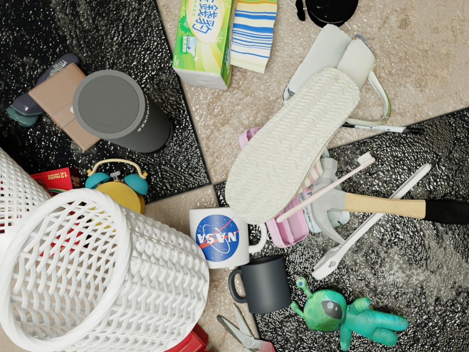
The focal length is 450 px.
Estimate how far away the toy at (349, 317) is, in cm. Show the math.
Edge pixels: (290, 303), (397, 338)
Actual size across the view: about 18.5 cm
Size in the image = sqrt((397 - 290)^2 + (338 - 303)^2) = 113 px
Distance from the camera = focal length * actual size / size in the image = 450 * 18.5 / 113 = 73.7 cm
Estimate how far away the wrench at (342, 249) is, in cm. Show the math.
Edge pixels: (425, 163), (316, 278)
Actual size across the view: about 26.4 cm
Size in the image = sqrt((425 - 316)^2 + (278 - 163)^2) = 158 px
Distance from the camera = focal length * actual size / size in the image = 450 * 26.4 / 158 = 75.2 cm
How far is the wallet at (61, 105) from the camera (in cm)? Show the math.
Edge pixels: (46, 79), (99, 139)
Actual size across the view: about 13.0 cm
Size in the image = sqrt((99 - 46)^2 + (139 - 79)^2) = 80 px
Distance from the camera = focal length * actual size / size in the image = 450 * 13.0 / 80 = 73.1 cm
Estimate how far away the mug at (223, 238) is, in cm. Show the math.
Edge pixels: (190, 234), (267, 234)
Actual size across the view: about 12.4 cm
Size in the image = 267 - 190 = 77 px
Distance from the camera = focal length * actual size / size in the image = 450 * 12.4 / 77 = 72.5 cm
